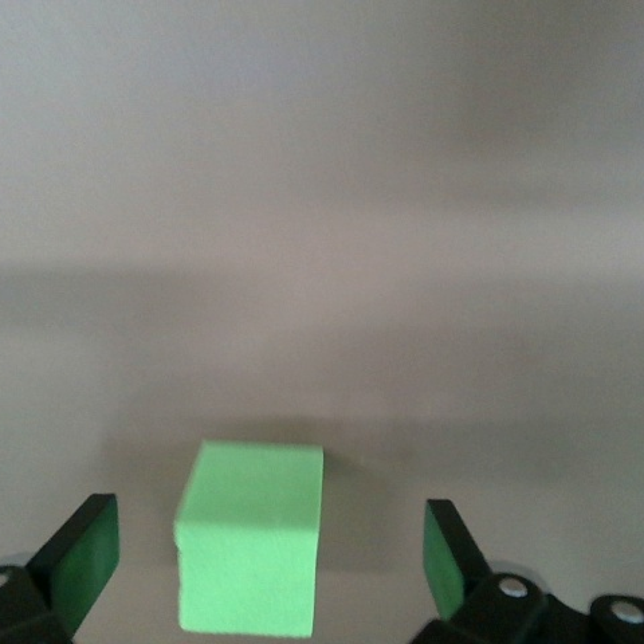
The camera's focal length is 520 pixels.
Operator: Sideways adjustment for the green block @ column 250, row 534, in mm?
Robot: From here, 11 mm left.
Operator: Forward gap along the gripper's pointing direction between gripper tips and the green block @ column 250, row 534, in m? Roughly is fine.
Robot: The green block @ column 250, row 534: 0.03 m.
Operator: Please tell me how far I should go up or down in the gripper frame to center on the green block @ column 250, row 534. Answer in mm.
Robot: It's 21 mm down.
